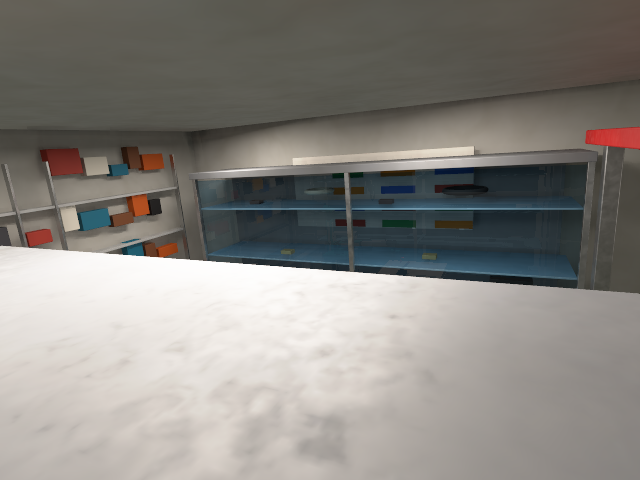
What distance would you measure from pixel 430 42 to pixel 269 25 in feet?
2.194

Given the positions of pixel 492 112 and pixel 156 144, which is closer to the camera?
pixel 492 112

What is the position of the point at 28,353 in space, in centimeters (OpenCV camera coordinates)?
(-25.8, 10.1, 33.9)

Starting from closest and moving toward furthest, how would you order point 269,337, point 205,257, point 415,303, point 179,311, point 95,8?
1. point 269,337
2. point 415,303
3. point 179,311
4. point 95,8
5. point 205,257

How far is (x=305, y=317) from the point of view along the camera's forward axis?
14.54 inches

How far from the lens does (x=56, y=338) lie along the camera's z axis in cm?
36.4

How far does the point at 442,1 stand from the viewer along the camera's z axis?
103.1cm

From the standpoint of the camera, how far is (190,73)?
167.0 cm

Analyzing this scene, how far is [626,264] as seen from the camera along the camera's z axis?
3.447 metres

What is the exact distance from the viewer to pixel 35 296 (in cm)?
49.1

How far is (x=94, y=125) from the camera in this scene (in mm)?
3503

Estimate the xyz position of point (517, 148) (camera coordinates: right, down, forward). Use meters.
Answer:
(1.859, -0.861, 3.593)

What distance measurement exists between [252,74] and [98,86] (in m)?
0.729

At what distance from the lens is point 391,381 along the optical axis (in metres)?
0.260

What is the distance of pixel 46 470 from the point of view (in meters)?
0.205

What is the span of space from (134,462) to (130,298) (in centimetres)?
28.6

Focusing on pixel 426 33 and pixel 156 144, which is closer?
pixel 426 33

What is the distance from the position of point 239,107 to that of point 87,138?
197.9cm

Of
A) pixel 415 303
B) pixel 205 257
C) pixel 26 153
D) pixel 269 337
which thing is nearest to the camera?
pixel 269 337

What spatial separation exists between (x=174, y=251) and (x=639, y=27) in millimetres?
4667

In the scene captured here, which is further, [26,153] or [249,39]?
[26,153]

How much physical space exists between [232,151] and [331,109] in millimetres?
1810

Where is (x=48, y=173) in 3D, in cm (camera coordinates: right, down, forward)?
(-243.1, -59.5, 341.9)
